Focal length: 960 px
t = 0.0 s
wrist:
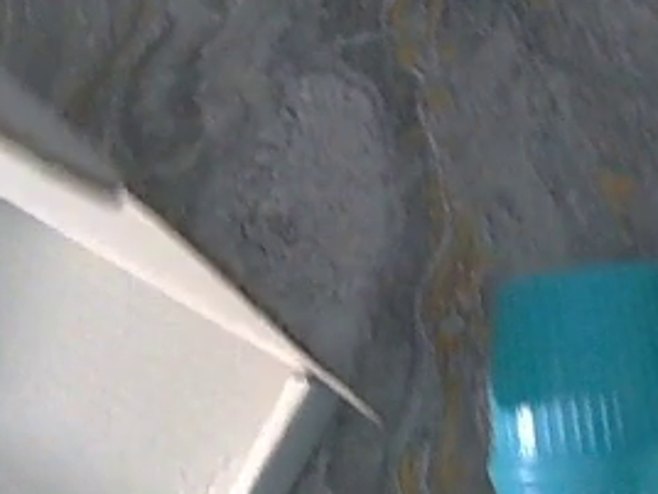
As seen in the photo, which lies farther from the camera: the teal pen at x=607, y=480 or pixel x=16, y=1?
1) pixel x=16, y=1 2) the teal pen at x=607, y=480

1)

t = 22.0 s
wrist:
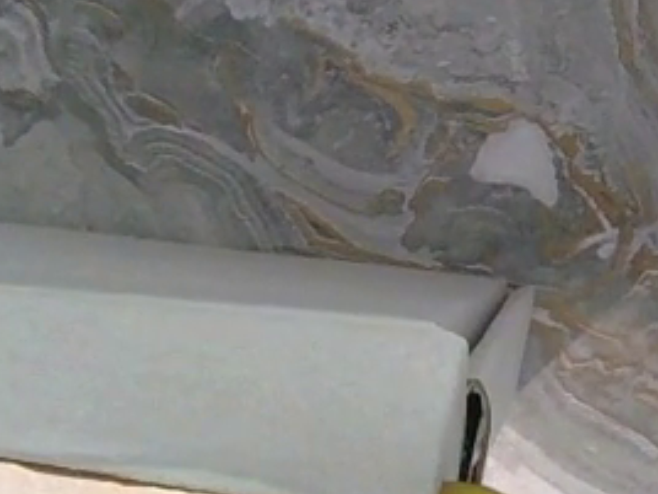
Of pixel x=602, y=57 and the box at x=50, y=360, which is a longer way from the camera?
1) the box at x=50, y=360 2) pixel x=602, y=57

2)

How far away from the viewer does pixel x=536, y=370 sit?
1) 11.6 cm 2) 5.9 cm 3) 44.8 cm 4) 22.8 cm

4)

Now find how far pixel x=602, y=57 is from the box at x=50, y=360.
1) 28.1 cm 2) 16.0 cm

2)

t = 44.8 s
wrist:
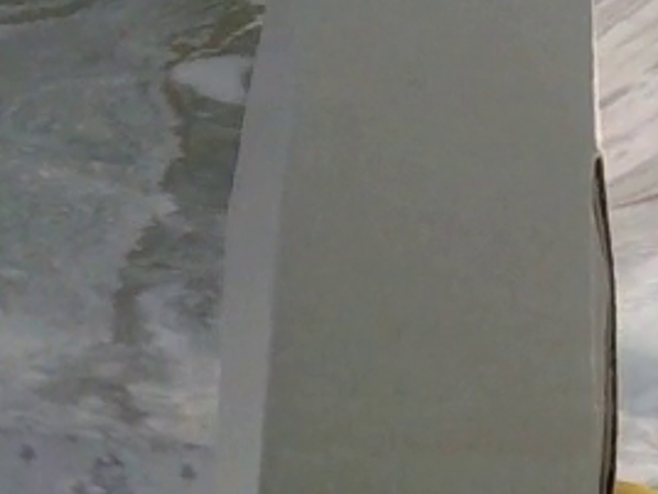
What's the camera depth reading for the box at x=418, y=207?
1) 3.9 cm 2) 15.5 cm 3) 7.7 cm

3)

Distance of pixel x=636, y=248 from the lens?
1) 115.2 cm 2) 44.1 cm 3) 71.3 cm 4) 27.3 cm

4)

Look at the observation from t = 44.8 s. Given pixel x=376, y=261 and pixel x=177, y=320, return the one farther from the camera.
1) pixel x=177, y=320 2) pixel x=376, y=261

1)

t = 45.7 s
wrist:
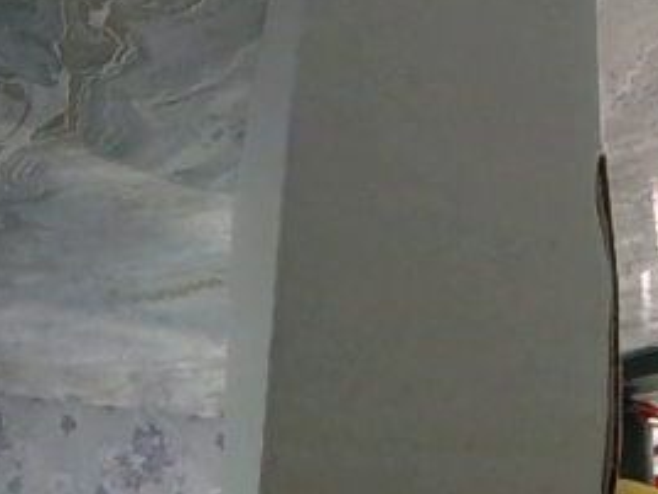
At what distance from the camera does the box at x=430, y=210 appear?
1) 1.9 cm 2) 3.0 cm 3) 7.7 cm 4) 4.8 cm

3)

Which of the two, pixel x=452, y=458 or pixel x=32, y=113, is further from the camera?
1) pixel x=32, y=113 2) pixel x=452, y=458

1)

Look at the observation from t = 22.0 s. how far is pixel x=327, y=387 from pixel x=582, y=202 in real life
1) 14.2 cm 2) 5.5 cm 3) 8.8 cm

1)

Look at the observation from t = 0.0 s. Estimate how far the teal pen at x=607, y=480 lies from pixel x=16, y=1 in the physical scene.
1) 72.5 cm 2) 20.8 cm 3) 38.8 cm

2)

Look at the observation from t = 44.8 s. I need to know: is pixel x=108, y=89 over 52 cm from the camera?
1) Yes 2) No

2)

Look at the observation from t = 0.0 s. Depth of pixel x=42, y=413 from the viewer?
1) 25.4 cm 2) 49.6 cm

1)

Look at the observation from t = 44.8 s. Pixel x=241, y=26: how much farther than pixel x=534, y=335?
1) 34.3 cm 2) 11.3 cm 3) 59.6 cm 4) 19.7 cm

2)

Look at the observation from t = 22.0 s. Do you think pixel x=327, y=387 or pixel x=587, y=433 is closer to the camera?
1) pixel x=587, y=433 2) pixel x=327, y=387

2)

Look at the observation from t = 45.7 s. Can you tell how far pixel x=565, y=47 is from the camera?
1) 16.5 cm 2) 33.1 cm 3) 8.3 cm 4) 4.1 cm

3)

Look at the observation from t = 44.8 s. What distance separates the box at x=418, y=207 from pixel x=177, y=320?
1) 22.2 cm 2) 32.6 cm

2)

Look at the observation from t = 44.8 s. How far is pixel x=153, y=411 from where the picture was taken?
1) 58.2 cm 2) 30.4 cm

1)

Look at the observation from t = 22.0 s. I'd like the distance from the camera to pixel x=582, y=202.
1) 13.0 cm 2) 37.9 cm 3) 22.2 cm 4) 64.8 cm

3)

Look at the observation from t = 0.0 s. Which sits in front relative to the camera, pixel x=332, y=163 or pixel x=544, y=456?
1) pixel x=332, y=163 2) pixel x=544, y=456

2)

